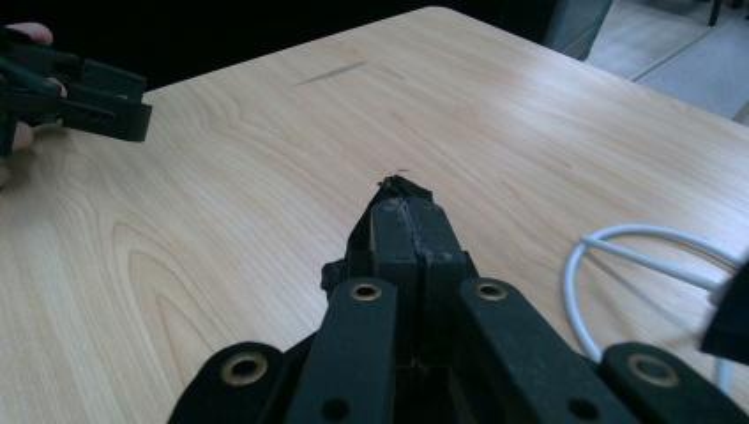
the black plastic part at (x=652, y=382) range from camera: 6 centimeters
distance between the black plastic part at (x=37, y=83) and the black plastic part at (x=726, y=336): 29 centimeters
